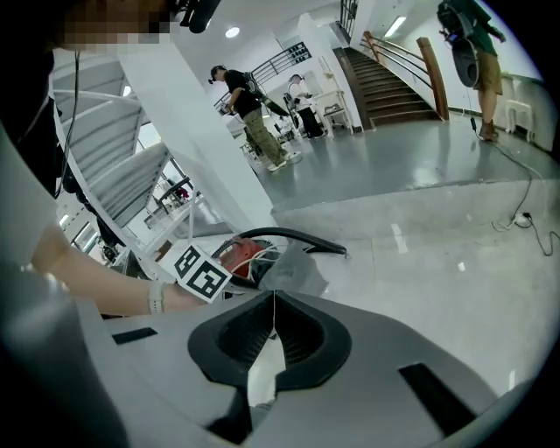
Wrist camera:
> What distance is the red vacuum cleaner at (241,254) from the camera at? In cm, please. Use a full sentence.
In this image, the depth of the red vacuum cleaner at (241,254) is roughly 43.2 cm.
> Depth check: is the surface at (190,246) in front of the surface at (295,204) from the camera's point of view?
yes
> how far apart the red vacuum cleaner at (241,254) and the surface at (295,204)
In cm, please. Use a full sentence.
Between the red vacuum cleaner at (241,254) and the surface at (295,204), the distance is 48.5 cm.
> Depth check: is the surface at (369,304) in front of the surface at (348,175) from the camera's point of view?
yes
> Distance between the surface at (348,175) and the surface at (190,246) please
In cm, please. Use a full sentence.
Taking depth into account, the surface at (348,175) and the surface at (190,246) are 90.7 cm apart.
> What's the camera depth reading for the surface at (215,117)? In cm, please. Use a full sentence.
The distance from the camera to the surface at (215,117) comes out to 51.8 cm.
